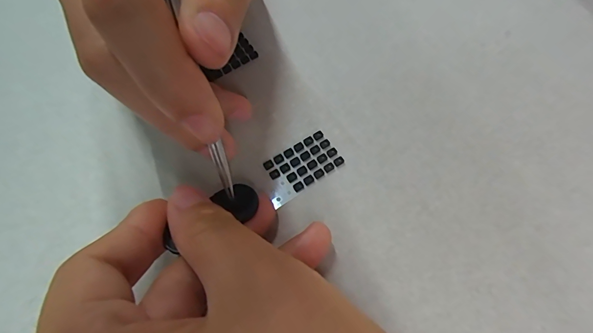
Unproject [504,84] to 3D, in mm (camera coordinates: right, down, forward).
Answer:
(84, -33, 143)

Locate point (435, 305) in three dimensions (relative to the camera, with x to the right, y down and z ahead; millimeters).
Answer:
(43, 44, 111)

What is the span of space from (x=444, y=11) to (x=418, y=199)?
0.094 metres

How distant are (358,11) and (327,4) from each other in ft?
0.050

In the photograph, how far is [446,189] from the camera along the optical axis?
126 mm

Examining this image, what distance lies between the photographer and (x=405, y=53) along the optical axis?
15.4cm

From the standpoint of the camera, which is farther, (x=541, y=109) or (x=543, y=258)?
(x=541, y=109)

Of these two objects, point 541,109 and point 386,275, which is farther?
point 541,109

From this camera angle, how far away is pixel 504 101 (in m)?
0.140

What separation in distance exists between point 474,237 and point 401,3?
0.367 feet

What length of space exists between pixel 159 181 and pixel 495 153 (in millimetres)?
126

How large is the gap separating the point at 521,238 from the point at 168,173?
0.414 feet

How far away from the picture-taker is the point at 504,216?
120mm

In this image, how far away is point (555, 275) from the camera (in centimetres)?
11.1

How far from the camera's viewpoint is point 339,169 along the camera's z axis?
0.132 m

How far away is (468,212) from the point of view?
0.122 metres

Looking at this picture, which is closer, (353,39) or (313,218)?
(313,218)

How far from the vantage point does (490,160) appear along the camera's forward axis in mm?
129

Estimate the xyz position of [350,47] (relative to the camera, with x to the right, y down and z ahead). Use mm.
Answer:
(24, -53, 157)

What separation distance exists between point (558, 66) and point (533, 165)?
0.161 feet

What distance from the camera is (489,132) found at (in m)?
0.134
